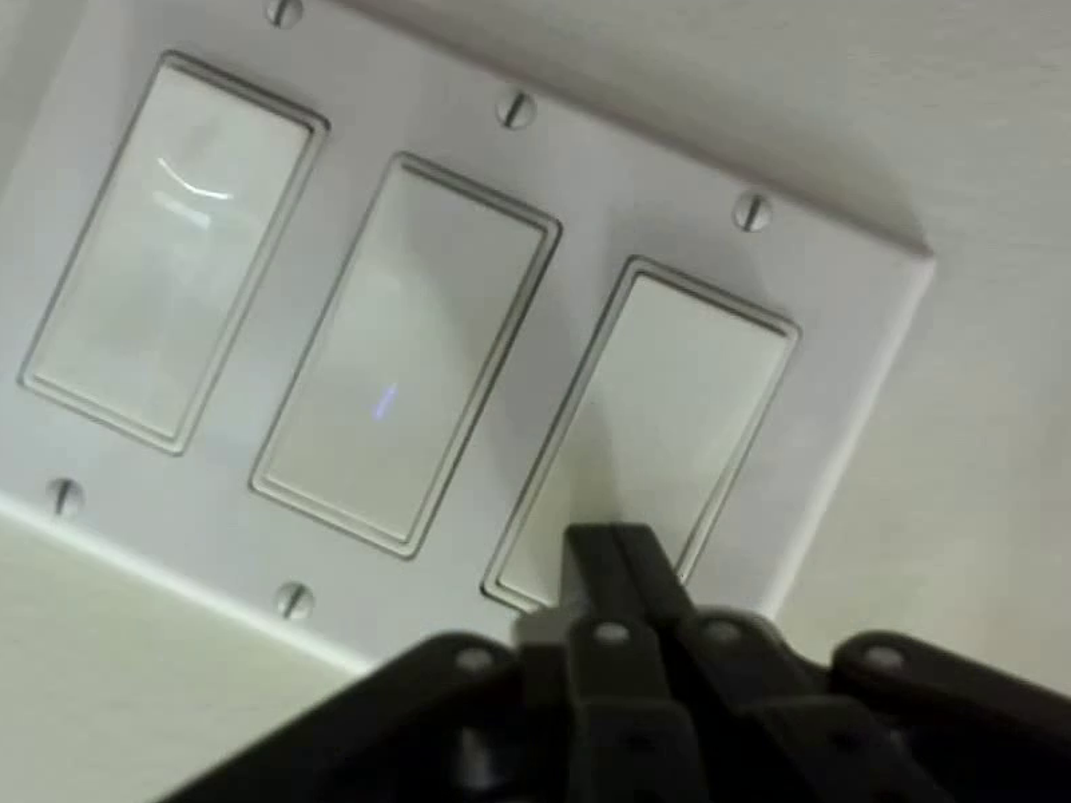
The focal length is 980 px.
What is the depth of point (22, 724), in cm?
19.0
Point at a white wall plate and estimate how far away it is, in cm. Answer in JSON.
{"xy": [375, 329], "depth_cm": 18.4}
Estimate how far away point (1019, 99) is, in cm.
18.3
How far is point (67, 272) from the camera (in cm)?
18.3
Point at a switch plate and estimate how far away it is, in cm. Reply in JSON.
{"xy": [173, 517], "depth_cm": 18.5}
